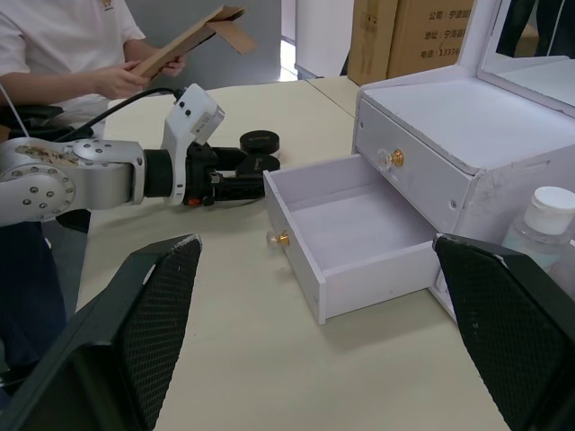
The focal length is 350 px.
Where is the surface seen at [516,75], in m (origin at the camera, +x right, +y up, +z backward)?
(0.198, 0.119, -0.302)

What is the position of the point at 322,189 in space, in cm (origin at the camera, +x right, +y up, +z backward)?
(3.4, 2.4, -35.3)

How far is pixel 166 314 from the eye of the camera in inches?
2.97

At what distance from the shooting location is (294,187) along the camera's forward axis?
34.3 centimetres

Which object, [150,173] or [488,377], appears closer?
[488,377]

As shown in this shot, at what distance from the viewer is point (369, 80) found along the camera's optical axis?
2.159ft

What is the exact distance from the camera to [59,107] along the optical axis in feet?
2.85

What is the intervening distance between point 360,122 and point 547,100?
0.481 feet

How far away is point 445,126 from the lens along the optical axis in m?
0.26

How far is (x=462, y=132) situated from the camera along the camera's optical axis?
25.1 cm

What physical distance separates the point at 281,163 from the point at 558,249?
1.061ft

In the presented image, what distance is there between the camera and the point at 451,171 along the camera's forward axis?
0.750 ft

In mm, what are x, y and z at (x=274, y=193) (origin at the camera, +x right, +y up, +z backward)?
(-11, 17, -304)

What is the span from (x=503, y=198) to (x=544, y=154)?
3.5 cm

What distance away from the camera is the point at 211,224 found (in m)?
0.36

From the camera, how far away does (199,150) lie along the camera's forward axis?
33.9 cm

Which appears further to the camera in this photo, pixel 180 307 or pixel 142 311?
pixel 180 307

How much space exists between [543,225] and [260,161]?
27.8 centimetres

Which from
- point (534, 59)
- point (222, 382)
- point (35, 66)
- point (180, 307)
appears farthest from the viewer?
point (35, 66)

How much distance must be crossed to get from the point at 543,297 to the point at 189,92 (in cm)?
32.1

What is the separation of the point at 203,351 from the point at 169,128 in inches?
8.00

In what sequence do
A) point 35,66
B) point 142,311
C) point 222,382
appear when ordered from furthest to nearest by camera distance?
point 35,66 > point 222,382 > point 142,311

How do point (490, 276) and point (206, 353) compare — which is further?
point (206, 353)
